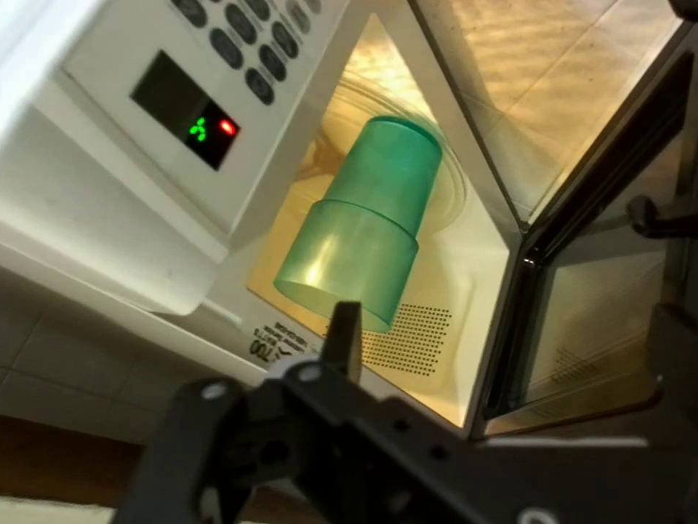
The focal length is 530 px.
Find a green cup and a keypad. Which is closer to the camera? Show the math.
Green cup: pixel (375, 219), depth: about 34.5 cm
Keypad: pixel (225, 49), depth: about 18.5 cm
Depths: 18.5 < 34.5
Answer: keypad
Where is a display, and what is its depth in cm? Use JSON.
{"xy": [187, 110], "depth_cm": 17.3}
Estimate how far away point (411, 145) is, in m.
0.375
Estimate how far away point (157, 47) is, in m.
0.163
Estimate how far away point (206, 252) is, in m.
0.184
